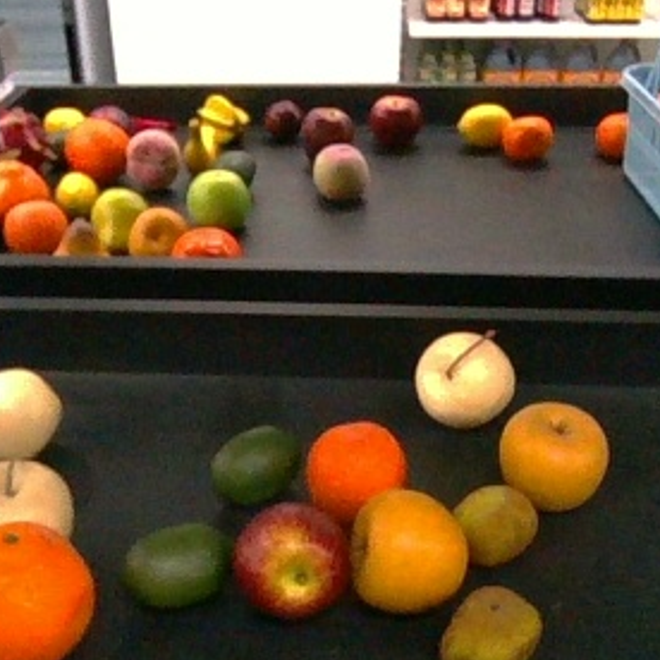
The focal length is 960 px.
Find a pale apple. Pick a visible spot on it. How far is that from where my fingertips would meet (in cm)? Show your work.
Where the fingertips would meet: pixel (386, 601), depth ≈ 10.0 cm
Pale apple: pixel (467, 381), depth ≈ 85.7 cm
Ahead = object depth - fingertip depth = 85.7 - 10.0 = 75.7 cm
Right of the fingertips ≈ 13.2 cm
Down from the fingertips ≈ -2.8 cm
Straight-line distance = sqrt(ahead^2 + right^2 + down^2) = sqrt(75.7^2 + 13.2^2 + (-2.8)^2) = 76.9 cm
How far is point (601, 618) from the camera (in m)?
0.672
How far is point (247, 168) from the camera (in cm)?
145.0
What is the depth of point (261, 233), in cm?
132.4
